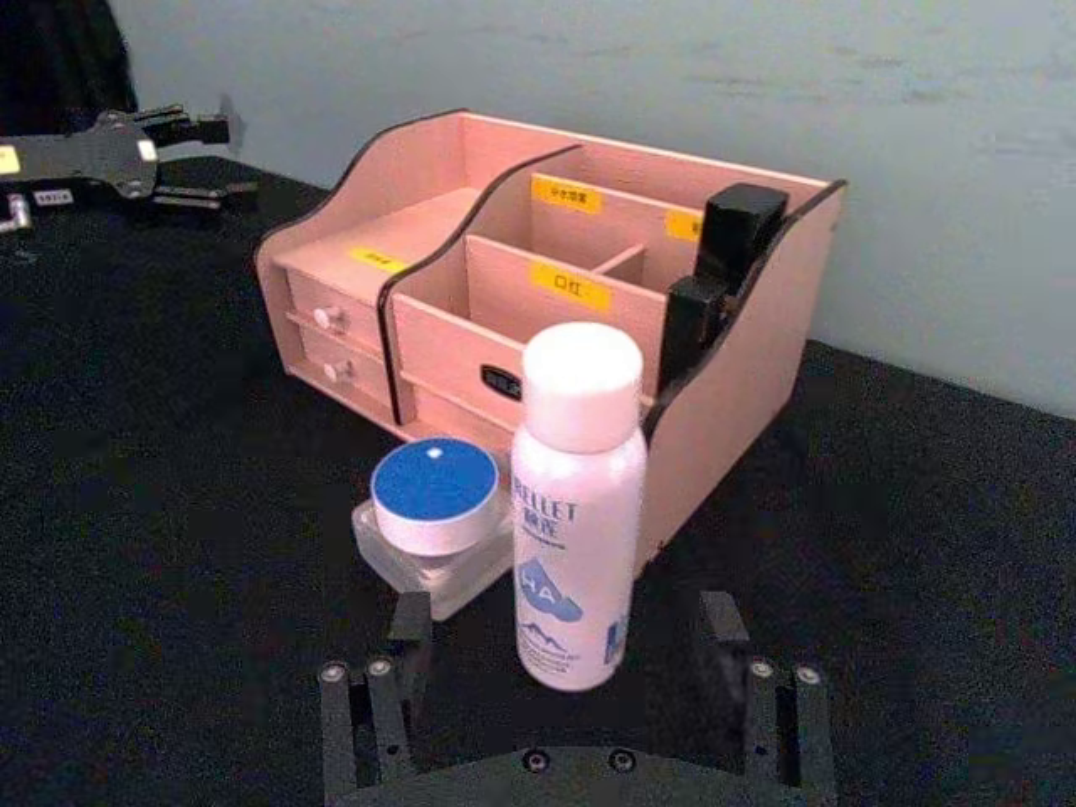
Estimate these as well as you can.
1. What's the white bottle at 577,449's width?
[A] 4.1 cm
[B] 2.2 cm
[A]
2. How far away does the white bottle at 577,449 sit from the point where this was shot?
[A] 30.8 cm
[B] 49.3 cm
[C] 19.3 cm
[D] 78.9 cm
[C]
